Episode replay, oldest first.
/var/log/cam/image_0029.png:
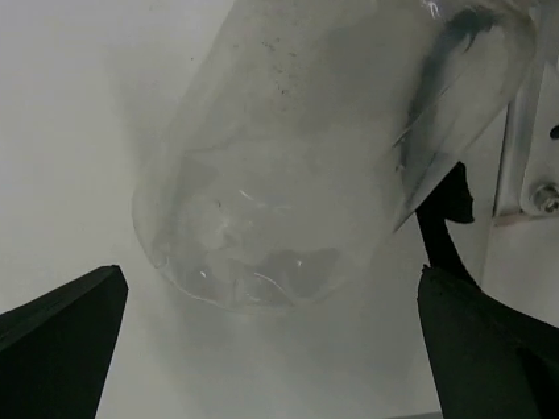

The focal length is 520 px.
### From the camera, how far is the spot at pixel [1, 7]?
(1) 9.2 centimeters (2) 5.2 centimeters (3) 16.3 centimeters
3

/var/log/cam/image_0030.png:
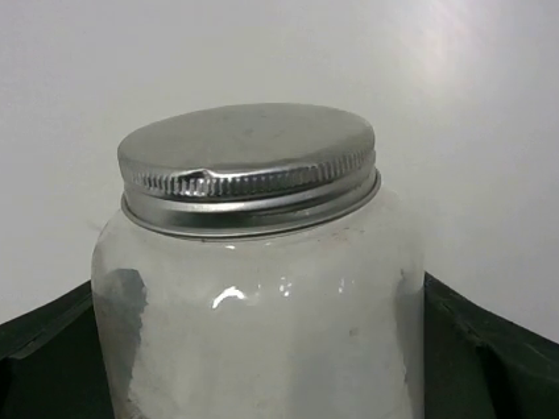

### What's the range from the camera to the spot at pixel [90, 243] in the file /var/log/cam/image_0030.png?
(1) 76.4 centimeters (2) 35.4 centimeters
2

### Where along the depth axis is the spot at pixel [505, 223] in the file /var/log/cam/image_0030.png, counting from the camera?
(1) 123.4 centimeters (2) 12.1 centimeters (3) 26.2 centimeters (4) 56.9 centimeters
3

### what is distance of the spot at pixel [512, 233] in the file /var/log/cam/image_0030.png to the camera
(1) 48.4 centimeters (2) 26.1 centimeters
2

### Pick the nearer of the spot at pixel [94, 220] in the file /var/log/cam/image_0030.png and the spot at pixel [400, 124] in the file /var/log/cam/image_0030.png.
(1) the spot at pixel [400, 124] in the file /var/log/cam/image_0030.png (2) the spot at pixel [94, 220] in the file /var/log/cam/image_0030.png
1

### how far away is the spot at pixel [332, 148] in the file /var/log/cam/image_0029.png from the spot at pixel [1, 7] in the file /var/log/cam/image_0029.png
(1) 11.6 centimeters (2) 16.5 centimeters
1

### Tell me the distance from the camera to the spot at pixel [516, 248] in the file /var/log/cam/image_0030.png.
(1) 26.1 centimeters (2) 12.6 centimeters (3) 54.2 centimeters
1

